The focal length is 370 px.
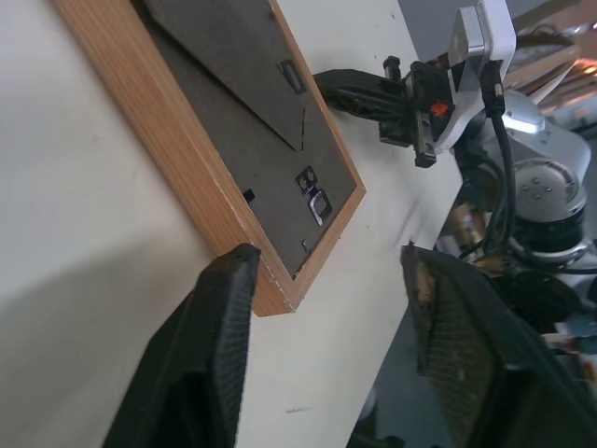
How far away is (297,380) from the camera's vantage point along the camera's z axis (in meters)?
0.180

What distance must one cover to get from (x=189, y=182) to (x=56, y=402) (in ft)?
0.251

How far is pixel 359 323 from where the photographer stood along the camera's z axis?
0.788ft

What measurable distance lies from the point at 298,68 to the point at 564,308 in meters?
0.319

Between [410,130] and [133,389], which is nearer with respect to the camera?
[133,389]

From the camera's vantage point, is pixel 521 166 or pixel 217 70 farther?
pixel 521 166

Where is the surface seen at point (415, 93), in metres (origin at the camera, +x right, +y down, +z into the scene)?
(0.086, -0.097, 0.269)

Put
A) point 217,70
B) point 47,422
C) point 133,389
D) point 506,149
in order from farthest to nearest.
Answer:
point 506,149 > point 217,70 > point 47,422 > point 133,389

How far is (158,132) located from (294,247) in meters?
0.070

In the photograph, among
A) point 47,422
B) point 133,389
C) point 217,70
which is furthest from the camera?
point 217,70

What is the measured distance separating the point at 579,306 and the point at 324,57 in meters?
0.316

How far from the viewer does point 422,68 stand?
0.275 meters

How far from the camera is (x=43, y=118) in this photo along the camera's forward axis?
11.1cm

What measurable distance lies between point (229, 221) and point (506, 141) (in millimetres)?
194

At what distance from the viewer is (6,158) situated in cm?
10.1

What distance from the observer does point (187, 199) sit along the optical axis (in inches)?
5.35

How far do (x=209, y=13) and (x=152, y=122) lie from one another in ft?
0.178

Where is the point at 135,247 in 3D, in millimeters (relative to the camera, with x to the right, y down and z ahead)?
(-55, 7, 123)

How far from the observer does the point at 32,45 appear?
0.113m

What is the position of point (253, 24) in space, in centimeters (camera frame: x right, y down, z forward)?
(-2.2, -9.7, 17.6)

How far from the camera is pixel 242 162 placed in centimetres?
14.1

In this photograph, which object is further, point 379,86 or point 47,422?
point 379,86

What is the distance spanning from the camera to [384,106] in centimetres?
27.0
